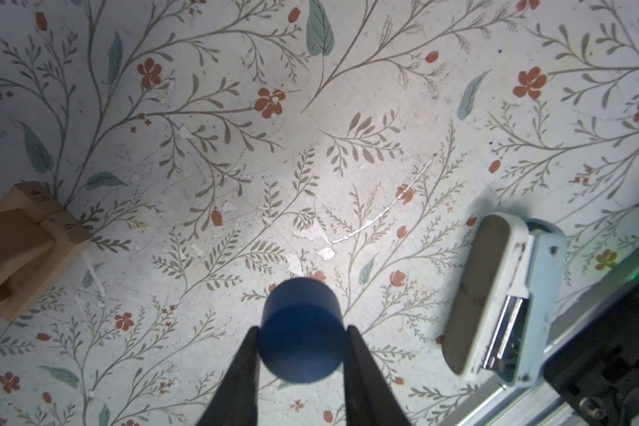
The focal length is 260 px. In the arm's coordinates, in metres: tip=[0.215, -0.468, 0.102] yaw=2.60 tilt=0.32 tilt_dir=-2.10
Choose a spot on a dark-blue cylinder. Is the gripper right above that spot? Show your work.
Dark-blue cylinder: at (301, 313)
Where the gripper would land: (299, 344)
Gap right in the picture ≈ 0.001 m
Gap up in the picture ≈ 0.014 m
Picture right, in the arm's axes = (cos(yaw), sin(yaw)) = (cos(2.60), sin(2.60)) = (-0.857, 0.516)
Picture up, in the arm's axes = (-sin(yaw), cos(yaw)) = (-0.516, -0.857)
Move = gap right × picture right + gap up × picture up = 0.001 × (-0.857, 0.516) + 0.014 × (-0.516, -0.857) = (-0.008, -0.011) m
New position = tip + move = (0.215, -0.468) + (-0.008, -0.011) = (0.207, -0.479) m
Length of the move = √((-0.008)² + (-0.011)²) = 0.014 m
Lined up (within 0.02 m)? 0.014 < 0.02, so yes
